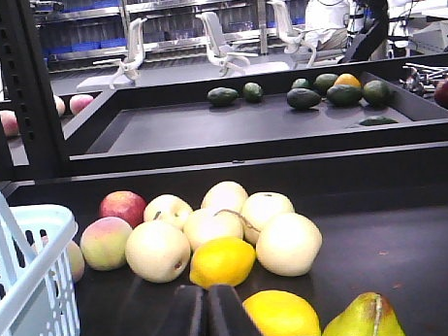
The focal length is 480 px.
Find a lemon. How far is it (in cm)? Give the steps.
Location: (221, 260)
Opposite edges: (191, 265), (255, 258)
Span in pixels = sqrt((255 - 191)**2 + (265 - 258)**2) = 64 px
Real span ~ 8.3 cm
Depth = focal length * real span / span in pixels = 480 * 8.3 / 64 = 62.3 cm
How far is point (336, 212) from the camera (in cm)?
76.8
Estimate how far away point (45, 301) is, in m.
0.45
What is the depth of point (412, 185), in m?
0.82
